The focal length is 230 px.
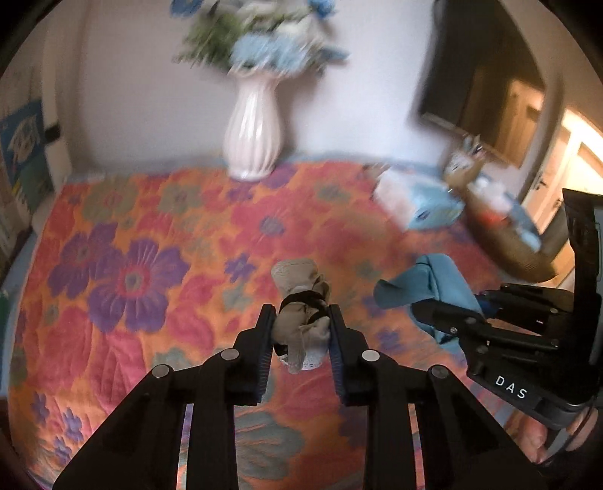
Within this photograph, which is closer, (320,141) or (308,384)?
(308,384)

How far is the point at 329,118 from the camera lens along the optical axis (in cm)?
43.1

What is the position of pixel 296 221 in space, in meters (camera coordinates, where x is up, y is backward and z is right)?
(0.035, -0.276, -0.003)

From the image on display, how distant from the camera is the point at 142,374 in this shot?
121 millimetres

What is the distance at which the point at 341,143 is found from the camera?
0.487m

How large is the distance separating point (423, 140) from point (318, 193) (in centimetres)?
46.6

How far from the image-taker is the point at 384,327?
7.43 inches

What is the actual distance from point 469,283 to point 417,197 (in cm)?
13.9

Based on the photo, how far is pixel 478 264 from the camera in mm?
286

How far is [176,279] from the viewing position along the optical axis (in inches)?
7.37

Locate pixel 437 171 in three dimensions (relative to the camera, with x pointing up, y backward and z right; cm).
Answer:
(25.4, -61.1, 44.1)

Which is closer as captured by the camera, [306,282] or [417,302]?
[306,282]

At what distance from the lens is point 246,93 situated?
25.4cm

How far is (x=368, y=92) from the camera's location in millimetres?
405

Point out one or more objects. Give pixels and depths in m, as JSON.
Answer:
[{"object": "floral quilt", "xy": [151, 234], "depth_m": 0.219}]

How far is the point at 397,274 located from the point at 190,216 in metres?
0.248

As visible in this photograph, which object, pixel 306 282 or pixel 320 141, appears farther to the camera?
pixel 320 141
